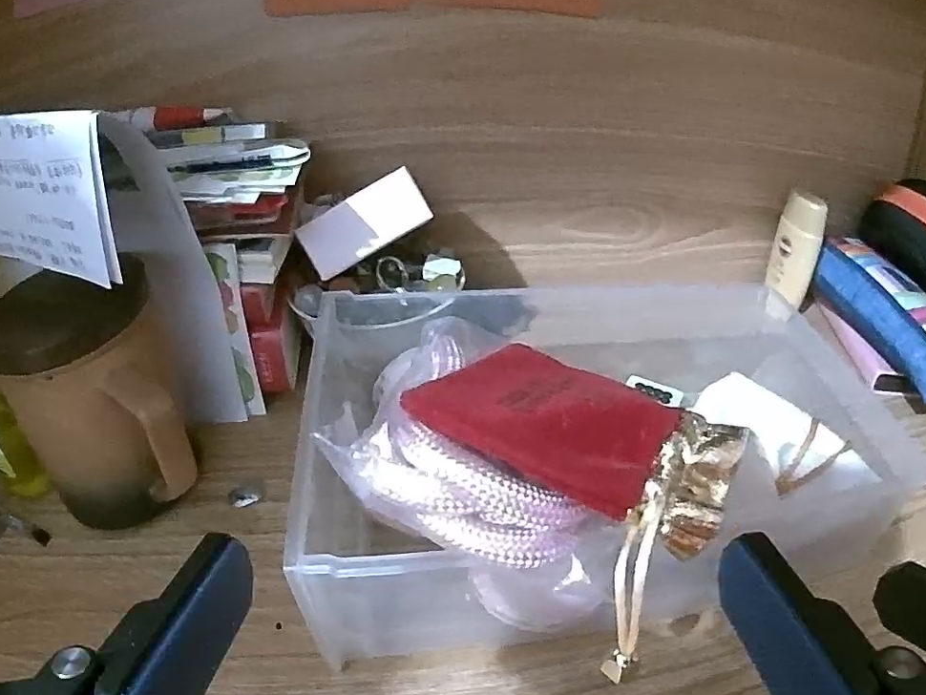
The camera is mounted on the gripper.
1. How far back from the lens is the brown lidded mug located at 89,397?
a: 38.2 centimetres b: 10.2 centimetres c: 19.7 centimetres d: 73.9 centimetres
c
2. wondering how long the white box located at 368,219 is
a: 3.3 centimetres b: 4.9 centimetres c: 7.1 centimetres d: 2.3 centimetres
c
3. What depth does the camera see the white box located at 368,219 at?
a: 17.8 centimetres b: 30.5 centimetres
b
